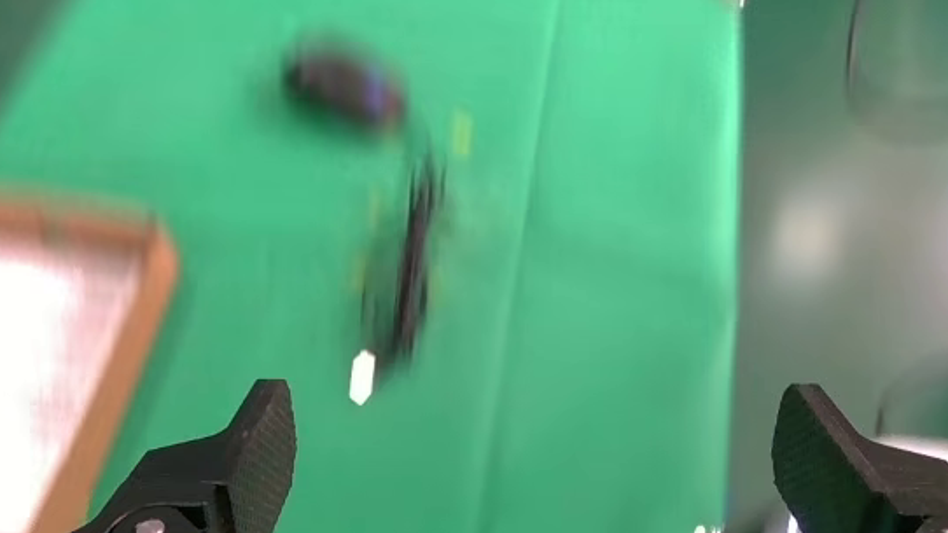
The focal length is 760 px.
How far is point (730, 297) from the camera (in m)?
0.552
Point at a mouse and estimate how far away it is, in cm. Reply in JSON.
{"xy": [350, 88], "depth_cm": 59.6}
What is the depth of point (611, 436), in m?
0.498
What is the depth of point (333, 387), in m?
0.503
